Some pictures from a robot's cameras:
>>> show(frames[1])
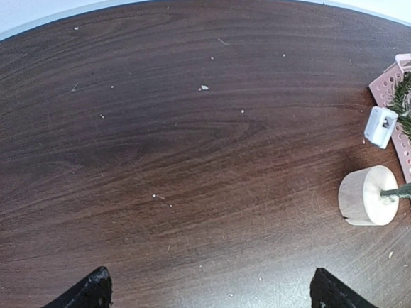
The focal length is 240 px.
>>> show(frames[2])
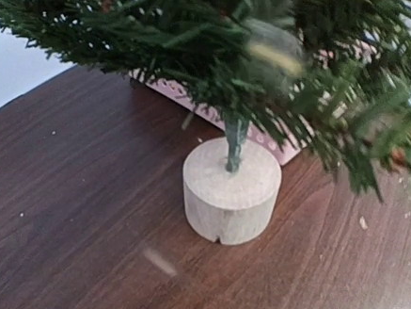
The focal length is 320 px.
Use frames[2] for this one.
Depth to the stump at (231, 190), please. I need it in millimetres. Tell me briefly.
I'd say 227 mm.
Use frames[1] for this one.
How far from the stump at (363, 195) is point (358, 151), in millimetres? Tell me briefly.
Looks like 97 mm.
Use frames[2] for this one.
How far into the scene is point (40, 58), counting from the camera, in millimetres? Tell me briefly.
Roughly 462 mm from the viewpoint.
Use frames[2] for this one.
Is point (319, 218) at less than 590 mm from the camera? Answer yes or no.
Yes
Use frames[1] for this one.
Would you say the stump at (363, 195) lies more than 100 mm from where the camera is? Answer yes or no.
Yes
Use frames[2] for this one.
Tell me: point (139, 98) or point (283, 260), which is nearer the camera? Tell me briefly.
Point (283, 260), I think.
